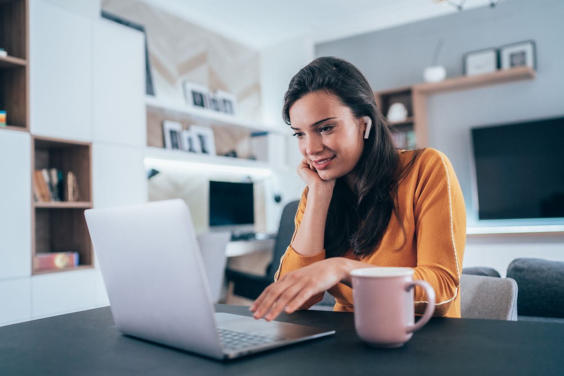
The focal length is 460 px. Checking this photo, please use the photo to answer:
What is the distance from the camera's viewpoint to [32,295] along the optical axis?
2578mm

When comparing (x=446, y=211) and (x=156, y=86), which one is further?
(x=156, y=86)

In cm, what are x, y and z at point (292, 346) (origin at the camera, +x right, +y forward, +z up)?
(1, 64, -22)

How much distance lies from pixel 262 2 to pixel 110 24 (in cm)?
162

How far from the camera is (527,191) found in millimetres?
4082

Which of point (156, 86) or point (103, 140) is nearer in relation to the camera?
point (103, 140)

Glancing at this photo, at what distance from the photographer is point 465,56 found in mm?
4406

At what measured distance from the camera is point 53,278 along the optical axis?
2693 millimetres

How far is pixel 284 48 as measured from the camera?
5.24 meters

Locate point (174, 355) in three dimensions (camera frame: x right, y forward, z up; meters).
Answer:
(-0.15, 0.63, -0.23)

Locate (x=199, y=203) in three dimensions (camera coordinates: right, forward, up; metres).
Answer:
(-0.79, 4.44, -0.15)

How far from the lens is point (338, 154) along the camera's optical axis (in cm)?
121

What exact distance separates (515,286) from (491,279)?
0.25 ft

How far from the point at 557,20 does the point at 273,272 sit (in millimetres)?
3296

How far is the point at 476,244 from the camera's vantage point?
4.00 metres

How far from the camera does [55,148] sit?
3049mm

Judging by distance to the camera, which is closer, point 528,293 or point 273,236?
point 528,293

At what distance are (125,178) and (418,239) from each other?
99.3 inches

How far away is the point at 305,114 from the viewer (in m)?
1.17

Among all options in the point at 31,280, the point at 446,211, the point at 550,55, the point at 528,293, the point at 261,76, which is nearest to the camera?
the point at 446,211

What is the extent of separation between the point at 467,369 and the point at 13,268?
2.60m

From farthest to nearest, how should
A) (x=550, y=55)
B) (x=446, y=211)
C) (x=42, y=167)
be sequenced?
1. (x=550, y=55)
2. (x=42, y=167)
3. (x=446, y=211)

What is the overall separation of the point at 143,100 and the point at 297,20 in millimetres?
2127
